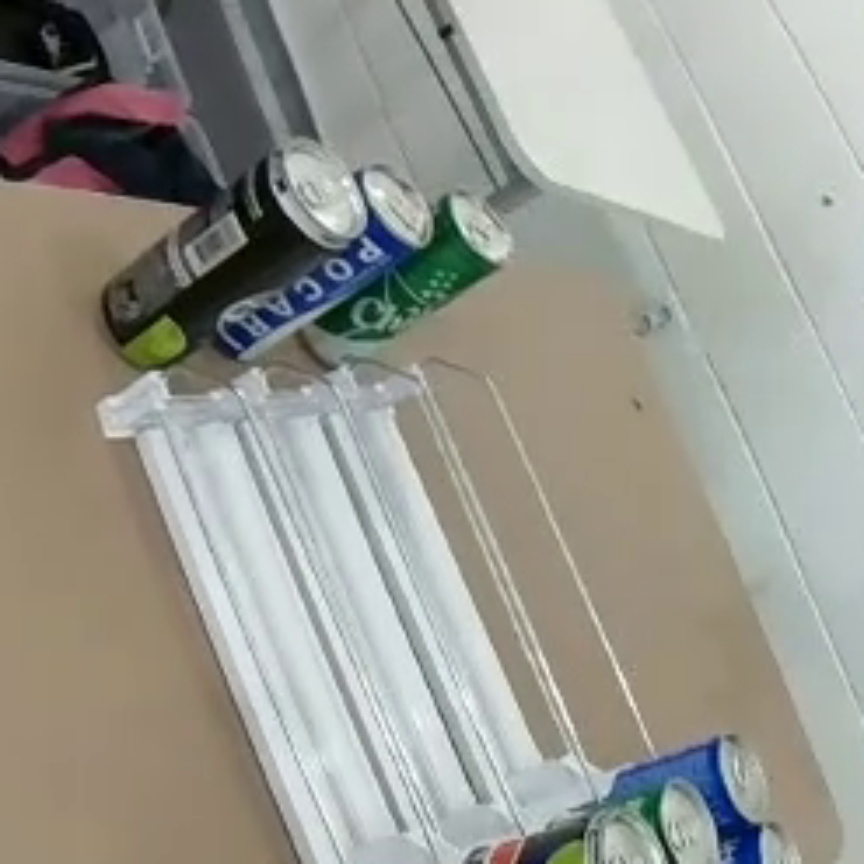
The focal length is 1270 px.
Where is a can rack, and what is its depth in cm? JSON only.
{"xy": [365, 666], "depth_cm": 65.7}
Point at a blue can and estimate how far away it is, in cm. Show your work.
Pixel: (404, 218)
Endpoints: (241, 359), (414, 186)
Size in the image = sqrt((414 - 241)**2 + (359 - 186)**2) = 245 px
Actual size ~ 13.2 cm
Distance from the camera = focal length * actual size / size in the image = 1270 * 13.2 / 245 = 68.4 cm
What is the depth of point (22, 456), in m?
0.536
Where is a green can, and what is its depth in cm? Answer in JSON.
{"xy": [473, 239], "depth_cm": 68.3}
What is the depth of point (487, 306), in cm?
95.8
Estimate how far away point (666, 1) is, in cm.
216.4
